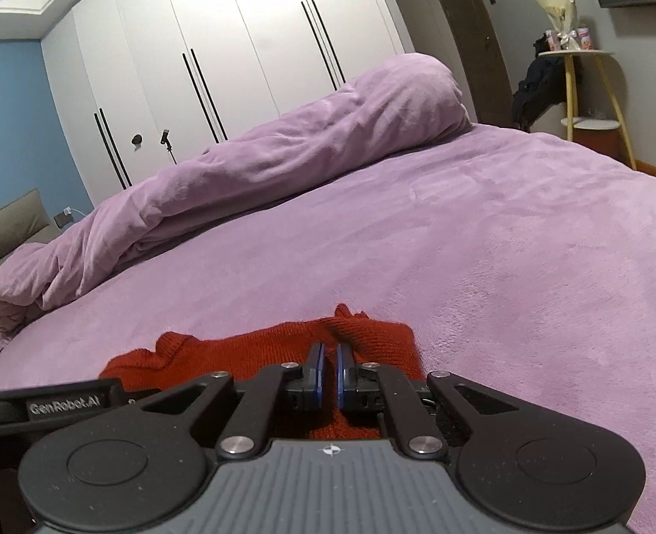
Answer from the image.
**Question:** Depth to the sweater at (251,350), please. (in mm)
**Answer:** 160

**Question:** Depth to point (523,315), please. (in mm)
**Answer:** 138

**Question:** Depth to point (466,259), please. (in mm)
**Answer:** 200

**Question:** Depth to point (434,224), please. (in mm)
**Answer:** 262

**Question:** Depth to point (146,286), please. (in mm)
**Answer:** 446

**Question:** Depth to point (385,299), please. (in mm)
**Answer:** 199

